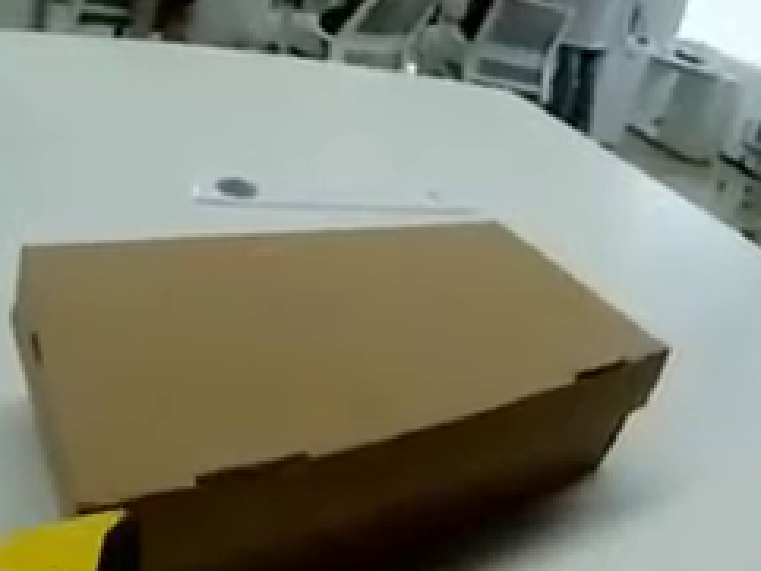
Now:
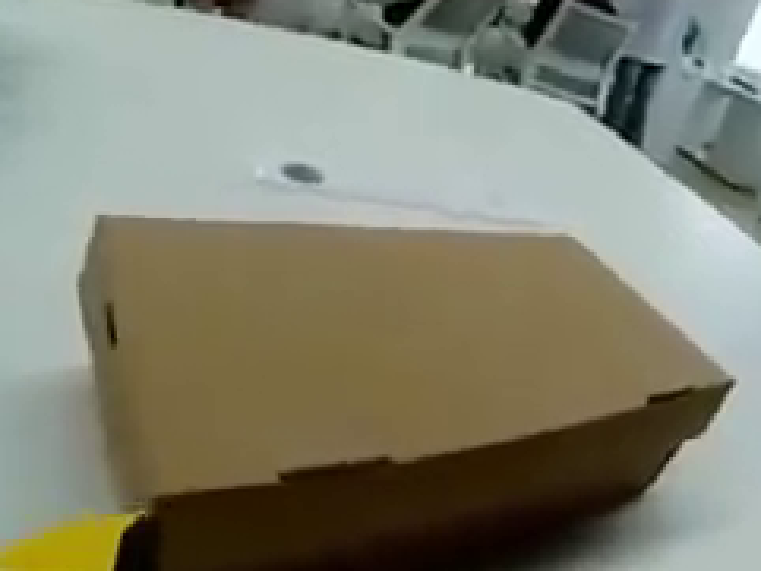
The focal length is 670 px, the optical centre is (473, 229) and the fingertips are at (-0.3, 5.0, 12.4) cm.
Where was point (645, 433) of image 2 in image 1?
[591, 409]
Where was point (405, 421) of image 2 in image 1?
[329, 415]
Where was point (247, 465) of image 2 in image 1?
[171, 471]
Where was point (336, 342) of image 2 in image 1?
[259, 345]
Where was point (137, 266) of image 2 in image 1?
[61, 291]
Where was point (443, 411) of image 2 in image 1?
[368, 403]
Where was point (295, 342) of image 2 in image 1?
[218, 349]
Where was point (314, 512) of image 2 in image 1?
[252, 511]
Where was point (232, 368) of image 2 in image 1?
[154, 379]
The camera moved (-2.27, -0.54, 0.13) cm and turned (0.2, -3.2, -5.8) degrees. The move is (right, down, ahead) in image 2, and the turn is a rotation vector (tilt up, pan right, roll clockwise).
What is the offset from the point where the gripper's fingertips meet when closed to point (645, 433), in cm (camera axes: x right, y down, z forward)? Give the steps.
Same point in image 1: (591, 409)
Lens distortion: too large to triangulate
Estimated depth ≈ 31.3 cm
Right of the camera ≈ 8.6 cm
Down from the camera ≈ 10.1 cm
From the fingertips = (right, down, depth) - fingertips = (8.6, 10.1, 31.3) - (-0.3, 5.0, 12.4) = (8.9, 5.1, 18.9) cm
Would the fingertips close on that exact spot? no
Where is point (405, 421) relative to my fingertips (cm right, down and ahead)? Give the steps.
Same point in image 1: (329, 415)
Lens distortion: too large to triangulate
Estimated depth ≈ 23.1 cm
Right of the camera ≈ -2.4 cm
Down from the camera ≈ 6.8 cm
From the fingertips = (right, down, depth) - fingertips = (-2.4, 6.8, 23.1) - (-0.3, 5.0, 12.4) = (-2.1, 1.8, 10.7) cm
Would the fingertips close on that exact spot? no
